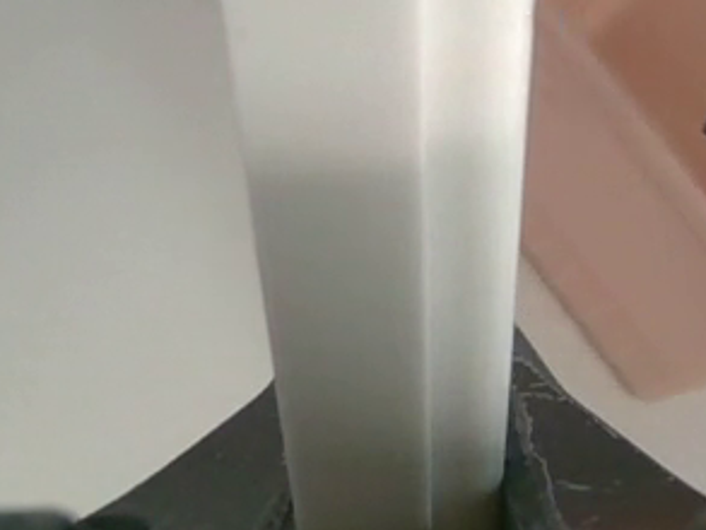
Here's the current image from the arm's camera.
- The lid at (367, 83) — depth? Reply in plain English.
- 5.8 centimeters.
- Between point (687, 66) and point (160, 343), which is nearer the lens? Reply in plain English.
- It looks like point (160, 343) is nearer.
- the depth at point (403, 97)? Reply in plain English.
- 5.8 centimeters from the camera.
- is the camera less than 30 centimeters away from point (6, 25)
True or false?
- false
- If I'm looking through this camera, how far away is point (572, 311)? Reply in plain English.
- Looks like 68.7 centimeters.
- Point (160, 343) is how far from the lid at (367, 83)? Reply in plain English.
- roughly 47.9 centimeters
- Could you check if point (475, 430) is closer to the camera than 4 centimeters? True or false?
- false
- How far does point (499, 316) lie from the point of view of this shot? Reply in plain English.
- Around 7.5 centimeters.
